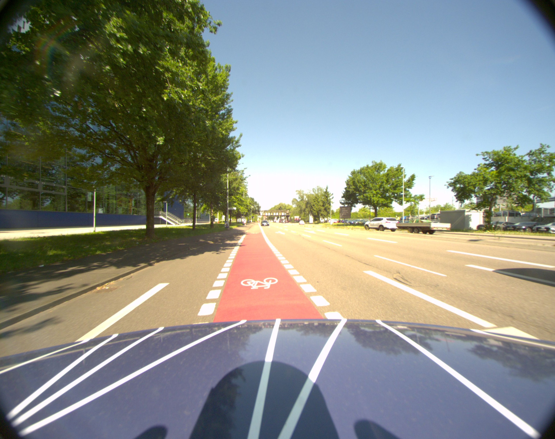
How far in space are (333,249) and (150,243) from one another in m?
11.9

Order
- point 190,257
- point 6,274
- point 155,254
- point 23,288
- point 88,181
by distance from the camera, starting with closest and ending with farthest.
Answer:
point 23,288 < point 6,274 < point 190,257 < point 155,254 < point 88,181

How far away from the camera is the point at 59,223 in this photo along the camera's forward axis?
2149cm

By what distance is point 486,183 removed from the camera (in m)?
19.4

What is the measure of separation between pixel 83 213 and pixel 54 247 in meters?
18.7

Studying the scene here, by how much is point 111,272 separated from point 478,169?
30.5 m

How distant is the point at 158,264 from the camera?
25.2 feet

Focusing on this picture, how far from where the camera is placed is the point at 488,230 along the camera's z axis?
21252 mm

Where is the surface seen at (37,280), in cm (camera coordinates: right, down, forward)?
(-664, 161, 536)

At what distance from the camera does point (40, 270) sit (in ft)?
20.7

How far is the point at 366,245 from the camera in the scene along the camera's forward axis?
456 inches

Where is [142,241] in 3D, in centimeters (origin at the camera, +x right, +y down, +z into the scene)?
(-939, 137, 1340)

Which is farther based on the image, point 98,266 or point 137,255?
point 137,255

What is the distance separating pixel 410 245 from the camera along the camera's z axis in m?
11.2

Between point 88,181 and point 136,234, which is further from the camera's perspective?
point 136,234

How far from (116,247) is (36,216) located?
1682 centimetres

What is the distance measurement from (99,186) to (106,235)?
4.01 metres

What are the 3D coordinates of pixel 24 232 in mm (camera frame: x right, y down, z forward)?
(-20728, 904, 15931)

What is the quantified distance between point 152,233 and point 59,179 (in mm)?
31022

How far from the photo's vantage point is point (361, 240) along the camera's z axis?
14.0 m

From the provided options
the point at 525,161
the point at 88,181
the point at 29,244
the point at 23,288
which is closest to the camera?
the point at 23,288

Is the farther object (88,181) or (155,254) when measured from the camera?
(88,181)

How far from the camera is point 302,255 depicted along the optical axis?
29.3 feet
